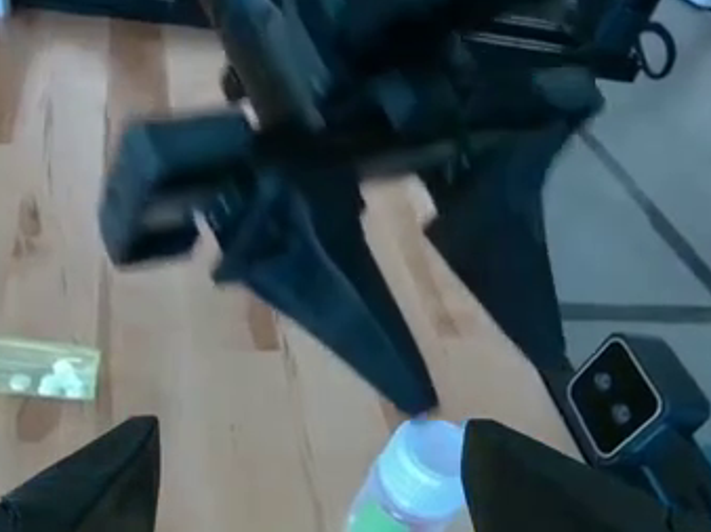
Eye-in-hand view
Is the separation between the white cap at (423, 451) and the tool tip below 2 inches? No
